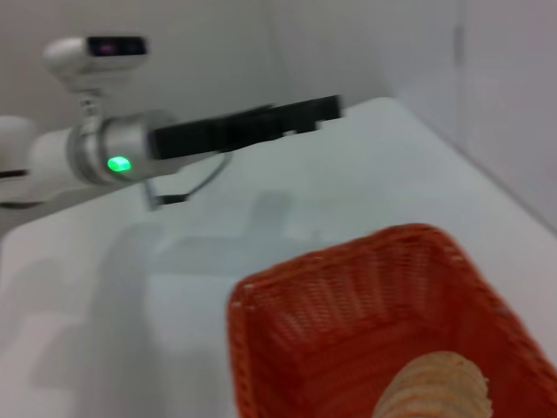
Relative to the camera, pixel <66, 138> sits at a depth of 504 mm.
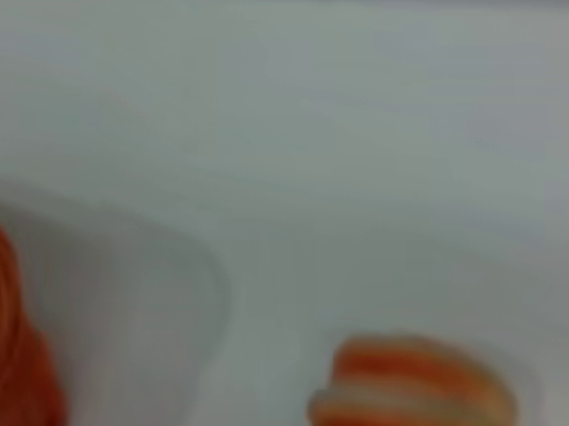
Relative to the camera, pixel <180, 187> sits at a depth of 431 mm.
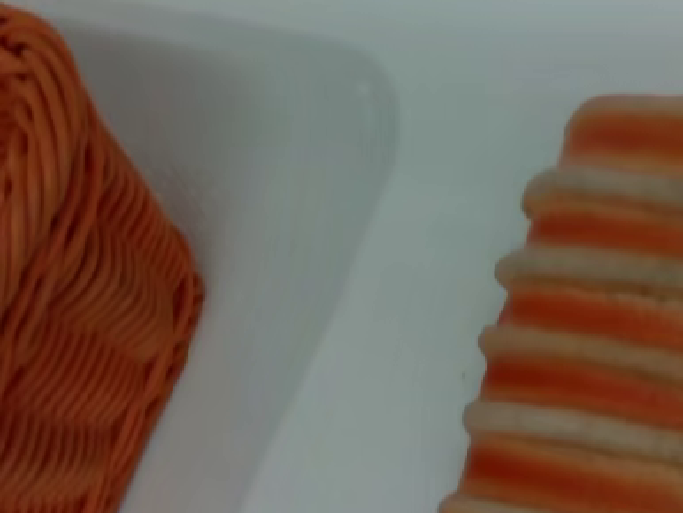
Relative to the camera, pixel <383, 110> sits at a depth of 297 mm.
